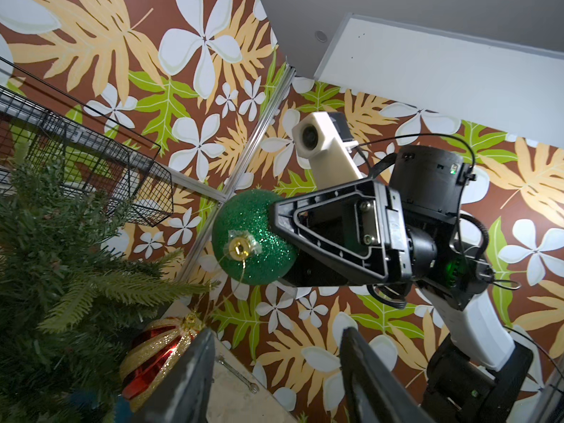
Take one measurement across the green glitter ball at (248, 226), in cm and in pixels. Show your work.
Physical span: about 5.2 cm
Edge pixels: (239, 194), (265, 284)
Span in the image = sqrt((265 - 239)^2 + (284 - 194)^2) = 94 px
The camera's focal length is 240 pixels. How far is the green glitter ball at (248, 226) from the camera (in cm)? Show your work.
Distance from the camera = focal length * physical span / span in the image = 240 * 5.2 / 94 = 13.3 cm
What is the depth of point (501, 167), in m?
0.645
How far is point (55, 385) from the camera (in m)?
0.238
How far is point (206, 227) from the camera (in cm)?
95.4
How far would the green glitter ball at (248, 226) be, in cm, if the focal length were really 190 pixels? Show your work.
Distance from the camera = focal length * physical span / span in the image = 190 * 5.2 / 94 = 10.5 cm
